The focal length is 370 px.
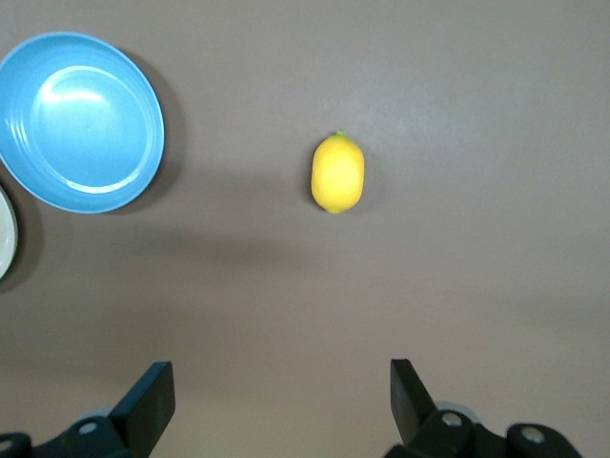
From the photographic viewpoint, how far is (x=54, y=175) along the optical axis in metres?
0.443

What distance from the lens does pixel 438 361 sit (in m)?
0.506

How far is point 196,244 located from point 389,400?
34.4 cm

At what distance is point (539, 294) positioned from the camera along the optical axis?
0.483 m

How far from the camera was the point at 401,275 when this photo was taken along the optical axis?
18.85 inches

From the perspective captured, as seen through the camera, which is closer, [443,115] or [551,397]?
[443,115]

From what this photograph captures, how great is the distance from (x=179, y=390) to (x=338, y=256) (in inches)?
11.75

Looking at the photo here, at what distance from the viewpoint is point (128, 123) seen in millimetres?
432

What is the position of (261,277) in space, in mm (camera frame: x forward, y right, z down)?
(481, -59, 61)

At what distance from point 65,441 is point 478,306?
0.490 metres

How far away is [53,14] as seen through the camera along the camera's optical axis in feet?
1.357

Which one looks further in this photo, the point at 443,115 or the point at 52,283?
the point at 52,283

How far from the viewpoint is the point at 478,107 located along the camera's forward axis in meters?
0.432

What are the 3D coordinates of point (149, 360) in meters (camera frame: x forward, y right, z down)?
(0.510, -0.220, 0.180)

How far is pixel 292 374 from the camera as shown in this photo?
1.683 ft

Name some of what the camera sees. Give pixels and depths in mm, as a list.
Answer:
- blue plate [81, 121]: 433 mm
- lemon [337, 174]: 391 mm

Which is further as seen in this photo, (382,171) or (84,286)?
(84,286)

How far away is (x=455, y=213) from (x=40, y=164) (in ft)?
1.669
